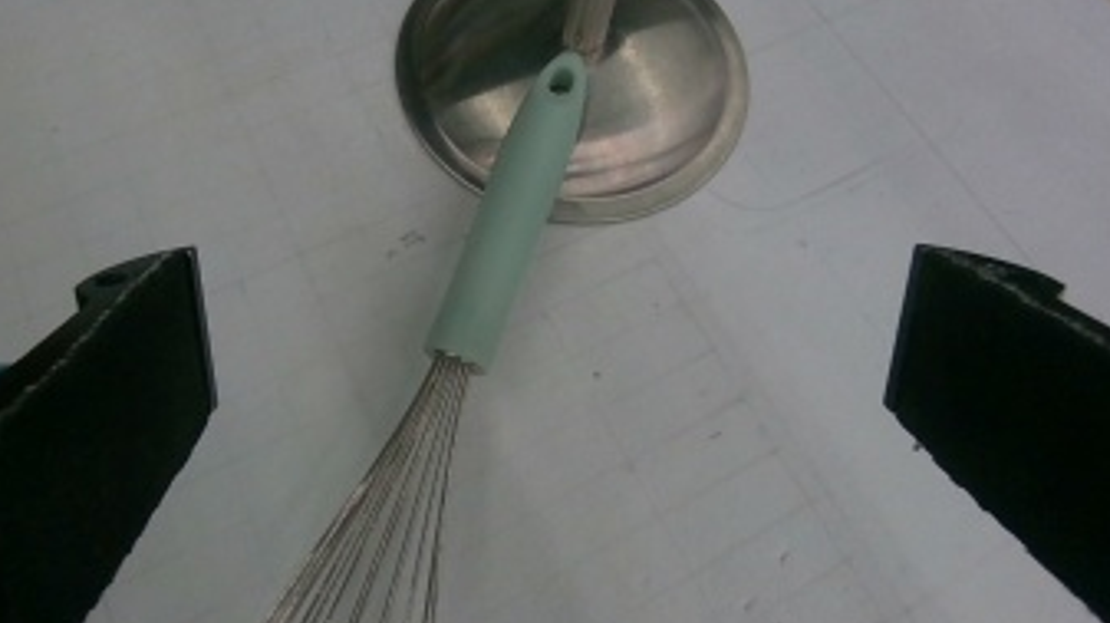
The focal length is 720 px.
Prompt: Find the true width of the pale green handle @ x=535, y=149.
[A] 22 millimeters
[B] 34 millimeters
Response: A

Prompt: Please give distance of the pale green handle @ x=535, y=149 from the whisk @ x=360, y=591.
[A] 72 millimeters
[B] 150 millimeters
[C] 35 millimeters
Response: B

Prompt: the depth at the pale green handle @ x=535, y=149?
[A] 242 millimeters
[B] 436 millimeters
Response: A

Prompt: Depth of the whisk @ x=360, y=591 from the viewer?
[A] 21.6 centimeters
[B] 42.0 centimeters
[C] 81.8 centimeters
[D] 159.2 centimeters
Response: A

